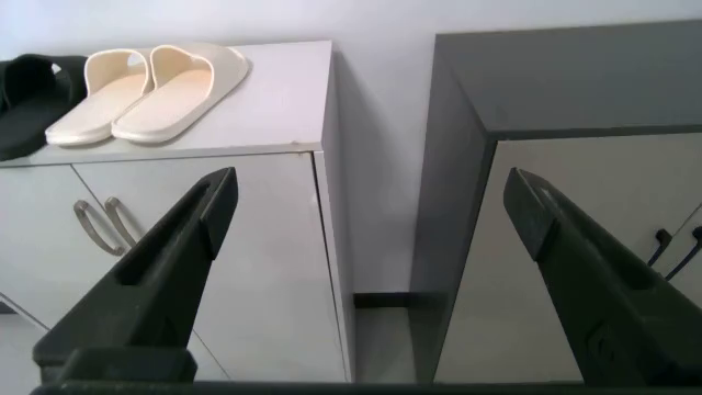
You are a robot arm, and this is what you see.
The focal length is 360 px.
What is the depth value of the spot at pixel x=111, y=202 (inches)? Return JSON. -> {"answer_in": 18.6}
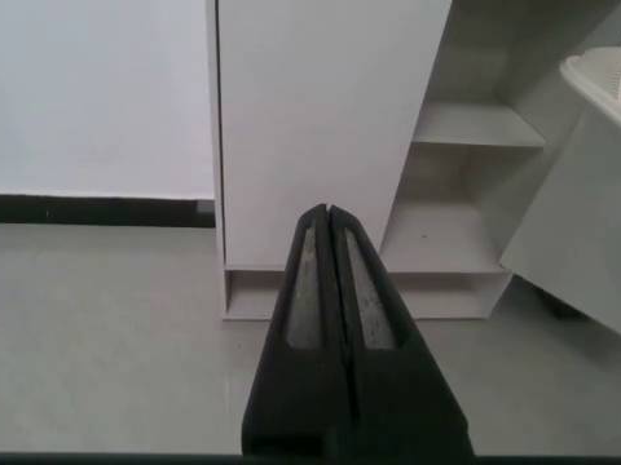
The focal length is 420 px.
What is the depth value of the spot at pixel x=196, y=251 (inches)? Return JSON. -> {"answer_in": 34.9}
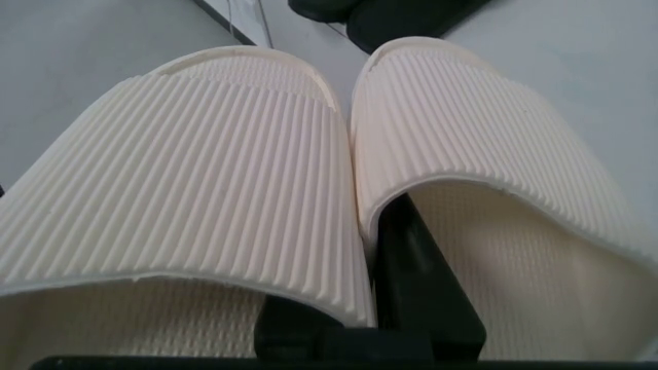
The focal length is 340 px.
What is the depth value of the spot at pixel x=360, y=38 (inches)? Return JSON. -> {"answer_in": 12.3}
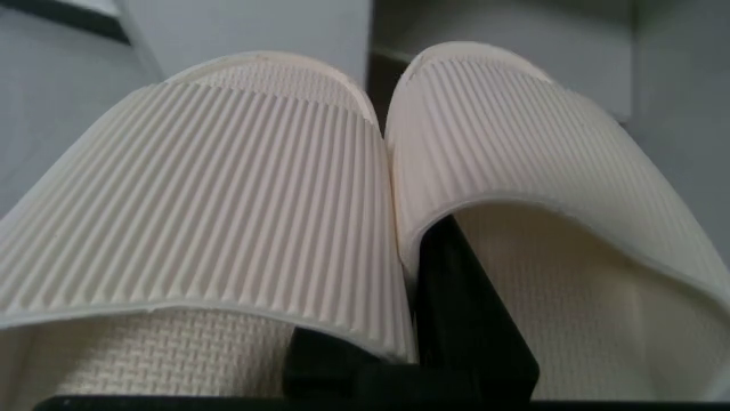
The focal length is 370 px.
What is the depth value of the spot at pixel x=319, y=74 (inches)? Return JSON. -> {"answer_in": 6.0}
